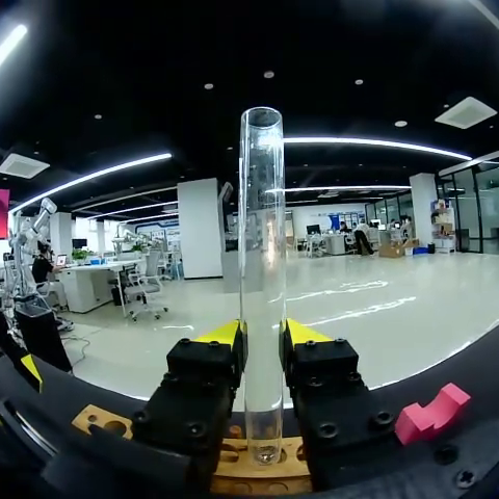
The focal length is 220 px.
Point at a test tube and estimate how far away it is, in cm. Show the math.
Location: (260, 158)
Edges: (240, 285), (285, 285)
Apparent size = 285 - 240 = 45 px
Real size: about 2.1 cm
Depth = focal length * real size / apparent size = 220 * 2.1 / 45 = 10.3 cm
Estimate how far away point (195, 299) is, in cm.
335.8
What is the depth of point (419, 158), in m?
4.163
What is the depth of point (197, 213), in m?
4.893
